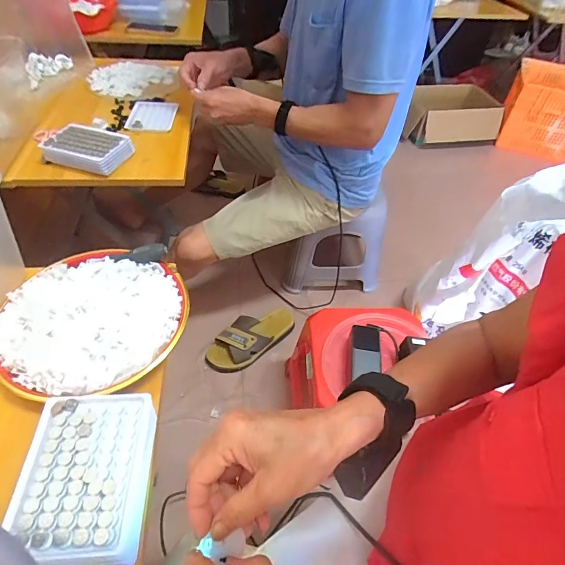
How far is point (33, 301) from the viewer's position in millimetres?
448

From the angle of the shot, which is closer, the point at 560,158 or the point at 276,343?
the point at 276,343

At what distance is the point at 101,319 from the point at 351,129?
1.848 feet

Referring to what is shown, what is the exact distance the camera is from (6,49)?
2.318ft

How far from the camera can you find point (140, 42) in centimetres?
115.5

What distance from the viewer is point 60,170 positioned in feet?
2.219

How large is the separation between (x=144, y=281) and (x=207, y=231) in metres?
0.349

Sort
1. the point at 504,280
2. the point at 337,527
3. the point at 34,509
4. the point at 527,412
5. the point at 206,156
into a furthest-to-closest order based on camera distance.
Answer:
1. the point at 206,156
2. the point at 504,280
3. the point at 337,527
4. the point at 34,509
5. the point at 527,412

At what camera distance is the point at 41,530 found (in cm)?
29.3

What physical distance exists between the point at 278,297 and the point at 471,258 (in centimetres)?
57.1

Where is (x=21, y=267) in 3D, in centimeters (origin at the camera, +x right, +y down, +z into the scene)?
(-35.6, -2.0, 50.4)

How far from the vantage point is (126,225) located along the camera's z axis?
130.4cm

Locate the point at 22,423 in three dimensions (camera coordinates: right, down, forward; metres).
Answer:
(-0.276, 0.150, 0.393)

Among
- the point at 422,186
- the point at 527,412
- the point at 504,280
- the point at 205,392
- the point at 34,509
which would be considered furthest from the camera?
the point at 422,186

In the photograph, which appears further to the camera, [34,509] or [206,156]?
[206,156]

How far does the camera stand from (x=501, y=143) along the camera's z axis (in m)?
1.840

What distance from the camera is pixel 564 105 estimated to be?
168.5 centimetres

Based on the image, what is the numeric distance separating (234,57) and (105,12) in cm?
54.3

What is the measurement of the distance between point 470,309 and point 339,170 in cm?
43.3

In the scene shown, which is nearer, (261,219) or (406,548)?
(406,548)

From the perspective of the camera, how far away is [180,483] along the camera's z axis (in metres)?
0.805

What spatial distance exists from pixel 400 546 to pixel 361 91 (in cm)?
66.2

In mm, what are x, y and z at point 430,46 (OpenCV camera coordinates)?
(752, -1196, 1875)
